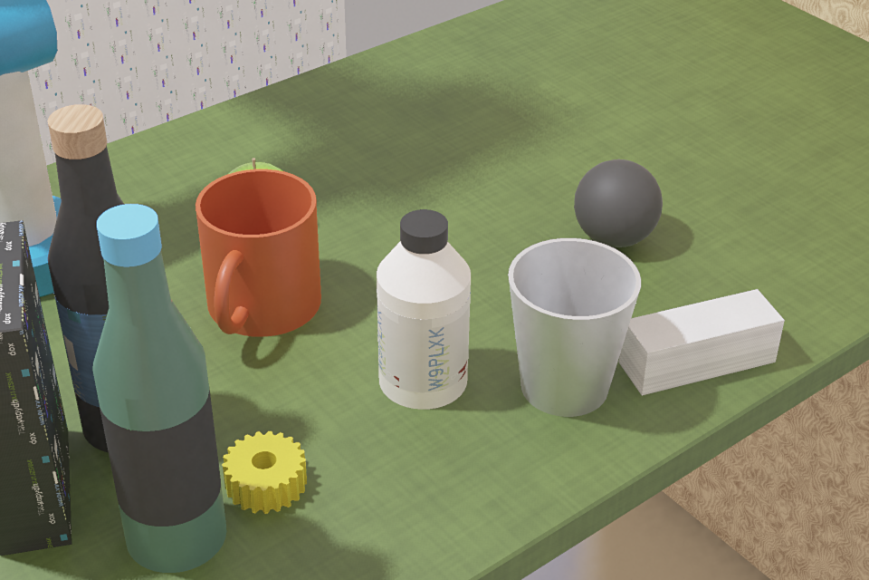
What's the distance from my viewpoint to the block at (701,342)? 92.3 cm
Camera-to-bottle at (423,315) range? 87.2 cm
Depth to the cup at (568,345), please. 86.8 cm
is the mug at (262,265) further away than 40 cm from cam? Yes
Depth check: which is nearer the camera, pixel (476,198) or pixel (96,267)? Pixel (96,267)
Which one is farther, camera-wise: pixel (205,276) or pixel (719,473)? Pixel (719,473)
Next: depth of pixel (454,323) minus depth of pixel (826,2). -46.4 cm
